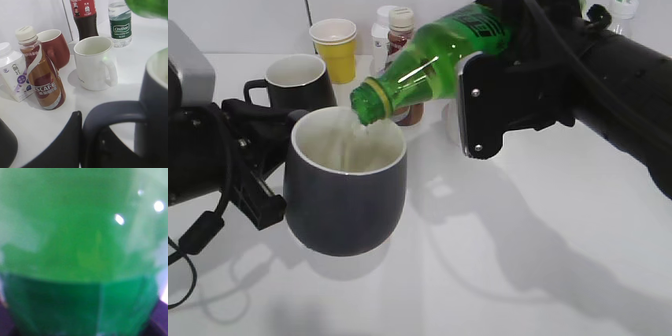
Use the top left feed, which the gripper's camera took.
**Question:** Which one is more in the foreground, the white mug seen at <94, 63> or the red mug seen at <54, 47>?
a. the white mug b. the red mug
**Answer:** a. the white mug

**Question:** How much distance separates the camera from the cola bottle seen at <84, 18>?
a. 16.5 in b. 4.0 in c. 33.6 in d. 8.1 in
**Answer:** a. 16.5 in

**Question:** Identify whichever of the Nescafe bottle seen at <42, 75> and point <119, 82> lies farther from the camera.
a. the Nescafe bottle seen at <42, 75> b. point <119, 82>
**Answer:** b. point <119, 82>

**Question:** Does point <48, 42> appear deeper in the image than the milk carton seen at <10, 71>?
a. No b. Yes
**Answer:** b. Yes

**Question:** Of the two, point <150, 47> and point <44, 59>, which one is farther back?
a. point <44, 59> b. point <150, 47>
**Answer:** b. point <150, 47>

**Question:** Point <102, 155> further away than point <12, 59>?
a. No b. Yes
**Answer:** a. No

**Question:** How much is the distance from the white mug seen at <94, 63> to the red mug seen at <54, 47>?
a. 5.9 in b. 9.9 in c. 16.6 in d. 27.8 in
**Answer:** a. 5.9 in

